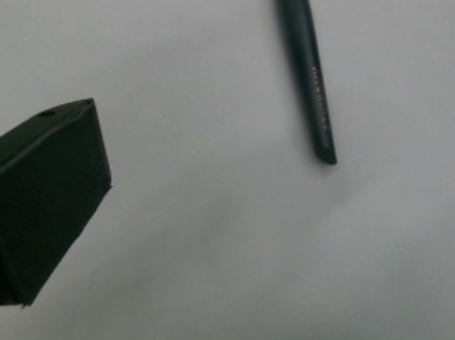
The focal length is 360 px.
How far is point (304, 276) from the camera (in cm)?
14.5
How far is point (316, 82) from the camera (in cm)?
17.0
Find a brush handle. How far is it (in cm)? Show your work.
Position in the image: (311, 78)
Opposite edges: (290, 58), (317, 51)
Span in pixels = √((317 − 290)² + (58 − 51)²) = 28 px
Actual span ≈ 1.4 cm
Distance = focal length × actual span / span in pixels = 360 × 1.4 / 28 = 18.0 cm
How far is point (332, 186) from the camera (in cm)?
16.1
